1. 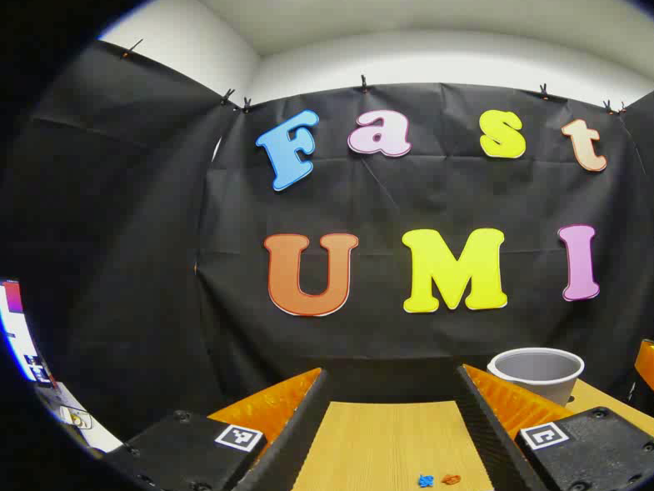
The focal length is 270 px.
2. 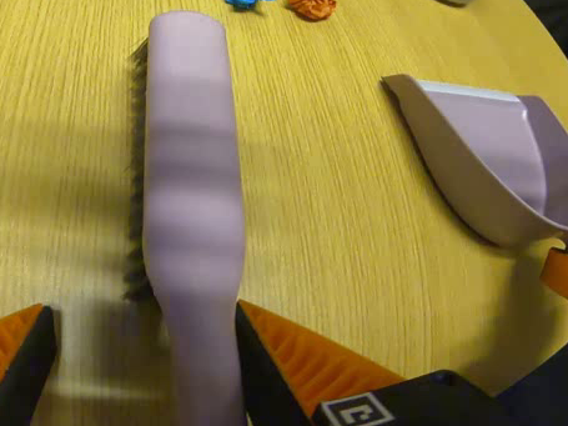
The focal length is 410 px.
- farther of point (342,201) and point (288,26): Point (288,26)
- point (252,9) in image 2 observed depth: 236 millimetres
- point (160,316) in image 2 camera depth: 157 millimetres
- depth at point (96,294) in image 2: 148 millimetres
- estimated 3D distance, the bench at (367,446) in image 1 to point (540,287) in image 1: 674 millimetres
